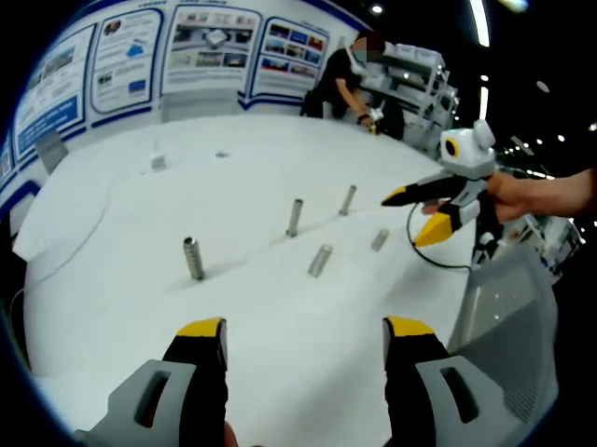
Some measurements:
[request] Point (291, 70) is how far from the camera? A rough figure will do. Write numbers in words.
[reply] seventy-four inches
[request] Point (155, 331) is how far from the camera? A rough figure will do. Write numbers in words.
[reply] five inches
[request] Point (342, 370) is how far from the camera? A rough figure will do. Write numbers in words.
[reply] six inches
[request] Point (409, 256) is how far from the camera? A rough figure will do. Write numbers in words.
[reply] twelve inches
[request] Point (323, 127) is how far from the camera? A rough figure will do. Write numbers in words.
[reply] forty inches
[request] Point (348, 65) is how far from the camera? A rough figure will do. Write numbers in words.
[reply] forty-one inches
[request] Based on this photo, what's the distance between point (467, 206) and point (409, 256)? A rough figure will do. Write numbers in words.
[reply] six inches
[request] Looking at this photo, what's the depth of point (467, 206)? A rough figure will do. Write numbers in words.
[reply] six inches
